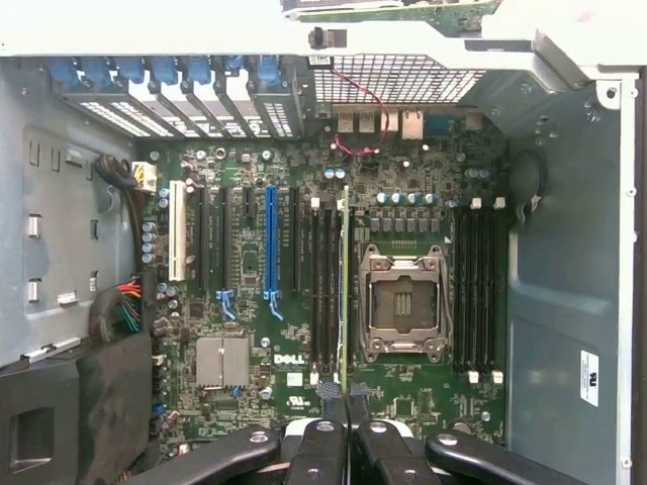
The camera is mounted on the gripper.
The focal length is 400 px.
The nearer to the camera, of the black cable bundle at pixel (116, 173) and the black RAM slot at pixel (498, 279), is the black cable bundle.
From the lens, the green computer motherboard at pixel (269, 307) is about 35.1 cm away.
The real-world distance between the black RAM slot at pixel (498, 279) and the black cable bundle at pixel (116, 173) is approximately 32.2 cm.
